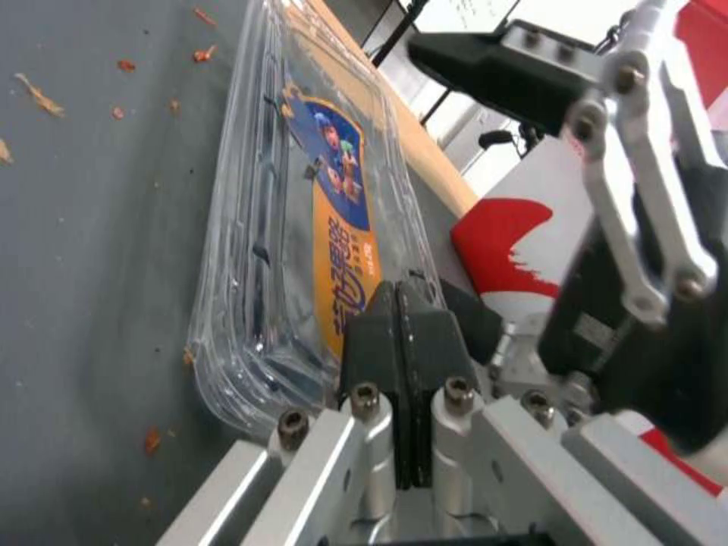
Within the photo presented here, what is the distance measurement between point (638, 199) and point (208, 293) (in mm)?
136

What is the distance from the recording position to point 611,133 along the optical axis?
0.100 meters

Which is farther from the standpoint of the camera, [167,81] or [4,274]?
[167,81]

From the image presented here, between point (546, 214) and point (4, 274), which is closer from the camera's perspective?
point (4, 274)

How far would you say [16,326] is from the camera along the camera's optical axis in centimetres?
8.1

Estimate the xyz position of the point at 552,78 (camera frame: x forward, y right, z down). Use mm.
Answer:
(105, 54, -43)

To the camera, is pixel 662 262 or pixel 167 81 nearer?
pixel 662 262

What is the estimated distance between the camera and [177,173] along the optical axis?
142 millimetres

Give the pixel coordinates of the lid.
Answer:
[334, 227]

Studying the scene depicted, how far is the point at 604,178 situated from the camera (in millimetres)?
101

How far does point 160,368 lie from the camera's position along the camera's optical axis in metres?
0.101

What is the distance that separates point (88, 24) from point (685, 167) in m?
0.212

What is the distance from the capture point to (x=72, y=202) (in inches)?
4.10

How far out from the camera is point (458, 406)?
91mm

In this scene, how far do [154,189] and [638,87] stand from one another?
15.0 centimetres

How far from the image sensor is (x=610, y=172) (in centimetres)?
10.1

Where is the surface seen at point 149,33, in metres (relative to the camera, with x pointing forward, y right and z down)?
(0.170, -0.100, -0.085)

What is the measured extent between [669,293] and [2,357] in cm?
16.8
